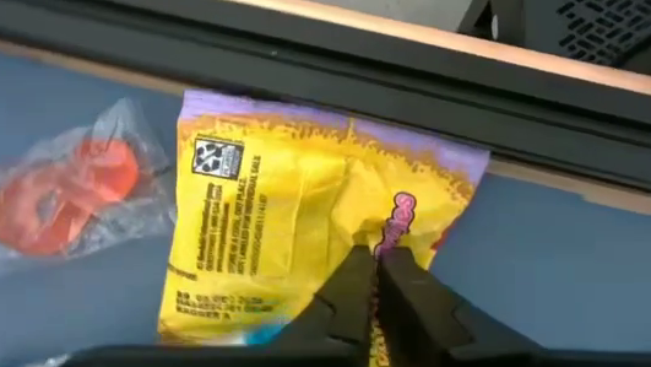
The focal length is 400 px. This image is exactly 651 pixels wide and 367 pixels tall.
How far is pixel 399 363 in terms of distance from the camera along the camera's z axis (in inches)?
3.26

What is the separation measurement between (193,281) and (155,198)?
0.081 ft

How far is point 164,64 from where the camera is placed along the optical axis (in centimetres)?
9.6

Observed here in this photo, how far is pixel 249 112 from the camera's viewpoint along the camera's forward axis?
100 mm

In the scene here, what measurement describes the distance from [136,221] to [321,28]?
0.229 feet

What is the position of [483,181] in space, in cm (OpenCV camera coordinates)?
(4.1, -0.1, 10.1)

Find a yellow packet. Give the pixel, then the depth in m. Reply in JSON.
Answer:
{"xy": [291, 204], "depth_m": 0.100}

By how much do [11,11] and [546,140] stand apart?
0.423 feet

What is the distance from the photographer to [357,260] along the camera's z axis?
9.3cm

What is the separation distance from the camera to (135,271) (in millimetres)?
109

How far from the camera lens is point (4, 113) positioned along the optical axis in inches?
4.48

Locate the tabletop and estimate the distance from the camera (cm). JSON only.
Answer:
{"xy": [585, 291], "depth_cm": 9.7}

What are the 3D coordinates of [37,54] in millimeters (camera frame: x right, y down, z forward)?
(-79, -35, 113)

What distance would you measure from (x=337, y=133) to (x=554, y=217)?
5.9cm

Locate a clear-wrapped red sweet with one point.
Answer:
(76, 185)

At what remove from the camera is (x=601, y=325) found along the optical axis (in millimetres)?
97

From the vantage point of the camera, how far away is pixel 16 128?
11.3 cm
